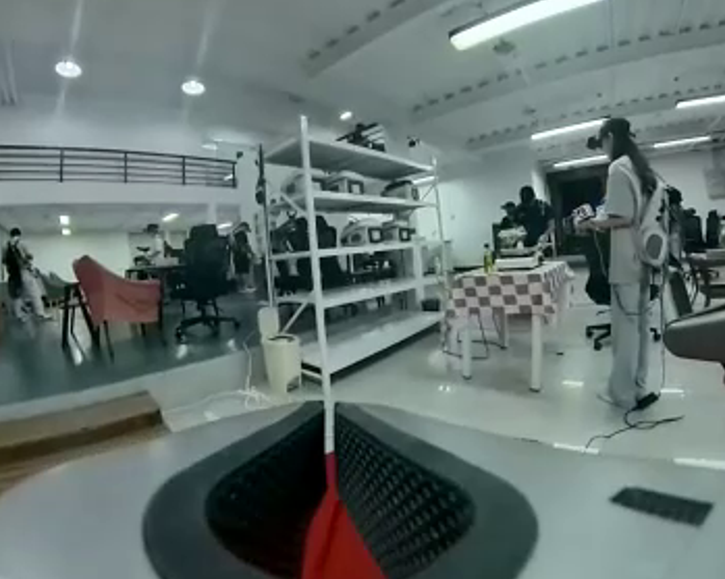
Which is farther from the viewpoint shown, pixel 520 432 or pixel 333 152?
pixel 333 152

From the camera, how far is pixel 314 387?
227.7 centimetres

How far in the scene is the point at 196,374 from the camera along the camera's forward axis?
6.633 ft

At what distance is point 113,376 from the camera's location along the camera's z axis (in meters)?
1.73

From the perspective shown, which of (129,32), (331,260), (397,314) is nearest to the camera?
(129,32)

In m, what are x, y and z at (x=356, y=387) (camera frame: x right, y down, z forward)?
(-0.039, 0.716, 2.281)

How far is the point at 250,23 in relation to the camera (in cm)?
187.5

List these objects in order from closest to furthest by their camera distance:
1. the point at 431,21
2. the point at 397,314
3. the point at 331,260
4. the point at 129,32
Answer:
1. the point at 129,32
2. the point at 431,21
3. the point at 331,260
4. the point at 397,314

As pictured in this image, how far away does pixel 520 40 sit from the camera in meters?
2.42

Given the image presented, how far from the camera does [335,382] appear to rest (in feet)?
7.75

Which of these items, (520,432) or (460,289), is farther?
(460,289)

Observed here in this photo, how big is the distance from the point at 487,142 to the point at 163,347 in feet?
18.20

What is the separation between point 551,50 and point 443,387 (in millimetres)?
3547

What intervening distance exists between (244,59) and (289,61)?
1.467 ft

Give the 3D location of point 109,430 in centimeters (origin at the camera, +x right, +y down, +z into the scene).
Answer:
(-133.1, 81.3, 133.2)

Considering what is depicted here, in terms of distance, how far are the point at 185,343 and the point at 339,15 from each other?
3111mm

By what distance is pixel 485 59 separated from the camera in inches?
108.76

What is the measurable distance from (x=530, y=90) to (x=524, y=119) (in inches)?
40.92

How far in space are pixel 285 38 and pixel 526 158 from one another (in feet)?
15.30

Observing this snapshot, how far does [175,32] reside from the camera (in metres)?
1.73

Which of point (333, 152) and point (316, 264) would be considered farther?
point (333, 152)

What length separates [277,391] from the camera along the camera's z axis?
220.3cm

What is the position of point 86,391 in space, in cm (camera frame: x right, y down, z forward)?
(-166.5, 68.7, 149.1)
